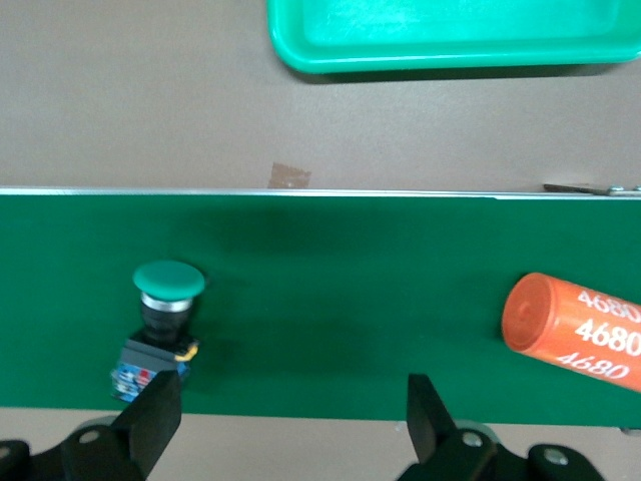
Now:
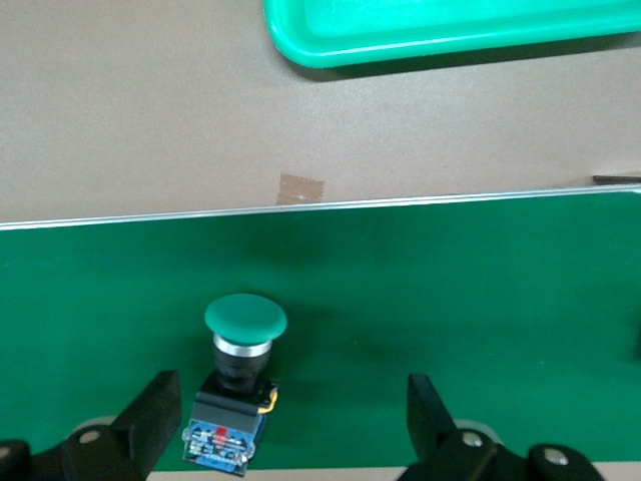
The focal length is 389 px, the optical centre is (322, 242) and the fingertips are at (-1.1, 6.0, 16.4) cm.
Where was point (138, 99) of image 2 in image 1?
[151, 87]
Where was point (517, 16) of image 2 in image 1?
[486, 41]
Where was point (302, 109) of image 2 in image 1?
[296, 107]
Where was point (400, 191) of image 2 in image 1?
[376, 185]
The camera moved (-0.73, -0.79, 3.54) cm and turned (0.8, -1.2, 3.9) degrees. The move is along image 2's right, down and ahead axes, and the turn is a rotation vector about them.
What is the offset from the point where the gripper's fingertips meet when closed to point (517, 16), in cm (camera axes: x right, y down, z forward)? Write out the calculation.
In image 1: (486, 41)
Lens distortion: small
Corrected for the turn = (486, 41) rotated by (-0.8, 1.2, -3.9) degrees = (480, 35)
Shift in x = 480 - 517 = -37 px
Pixels from centre = 480 - 322 = 158 px
Depth = (focal length * move right - pixels from centre * move ahead) / shift = (389 * (-0.73) - 158 * 3.54) / (-37) = (-283.97 - 559.32) / (-37) = -843.29 / (-37) = 22.8 cm
Right of the camera: about 11.5 cm
Down from the camera: about -13.4 cm
From the fingertips = (right, down, depth) - fingertips = (11.5, -13.4, 22.8) - (-1.1, 6.0, 16.4) = (12.6, -19.4, 6.4) cm
Is that point where the fingertips would close? no
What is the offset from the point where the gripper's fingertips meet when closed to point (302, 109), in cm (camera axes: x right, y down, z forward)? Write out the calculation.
In image 1: (296, 107)
Lens distortion: small
Corrected for the turn = (296, 107) rotated by (-0.8, 1.2, -3.9) degrees = (295, 115)
Shift in x = 295 - 302 = -7 px, too small to triangulate
Depth by eye: about 24.8 cm
Right of the camera = (x - centre x) * depth / focal length = (302 - 322) * 24.8 / 389 = -1.3 cm
Down from the camera = (y - centre y) * depth / focal length = (109 - 242) * 24.8 / 389 = -8.5 cm
From the fingertips = (right, down, depth) - fingertips = (-1.3, -8.5, 24.8) - (-1.1, 6.0, 16.4) = (-0.2, -14.5, 8.4) cm
Is that point where the fingertips would close? no
